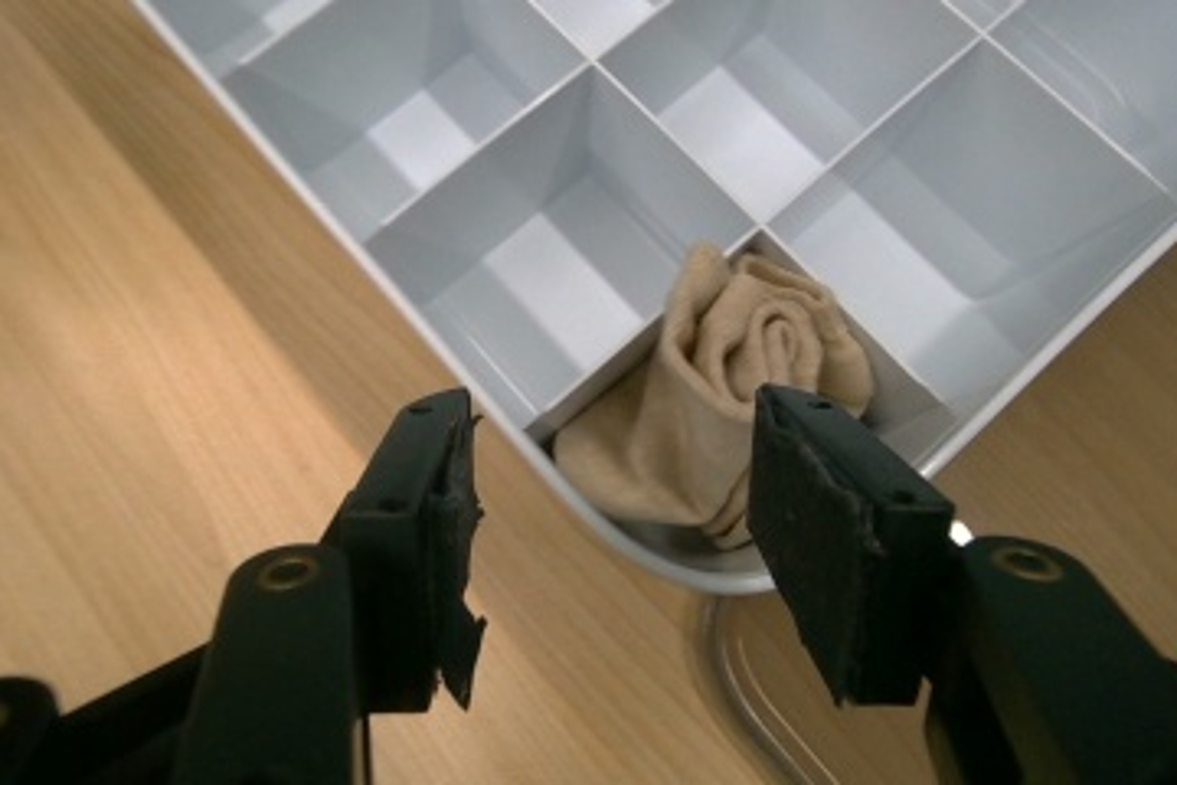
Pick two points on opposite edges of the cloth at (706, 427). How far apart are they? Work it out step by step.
Real size ≈ 6.9 cm
Opposite edges: (639, 521), (811, 282)
Size in pixels = √((811 - 639)² + (521 - 282)²) = 294 px
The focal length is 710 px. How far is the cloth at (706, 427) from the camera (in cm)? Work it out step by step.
Depth = focal length × real size / size in pixels = 710 × 6.9 / 294 = 16.7 cm
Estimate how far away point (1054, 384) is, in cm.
21.8
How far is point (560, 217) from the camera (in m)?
0.23
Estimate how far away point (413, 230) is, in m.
0.19
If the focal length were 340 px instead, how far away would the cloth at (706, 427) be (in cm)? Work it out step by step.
Depth = focal length × real size / size in pixels = 340 × 6.9 / 294 = 8.0 cm
